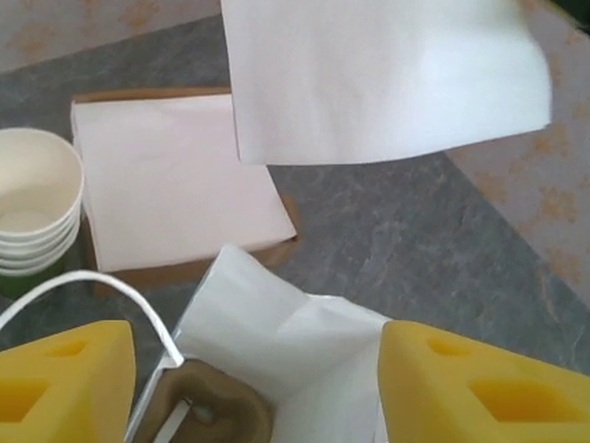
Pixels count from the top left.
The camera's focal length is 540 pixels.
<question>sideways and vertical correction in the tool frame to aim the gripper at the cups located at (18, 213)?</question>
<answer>20 cm left, 18 cm down</answer>
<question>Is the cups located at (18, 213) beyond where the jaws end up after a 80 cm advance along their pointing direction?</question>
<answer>no</answer>
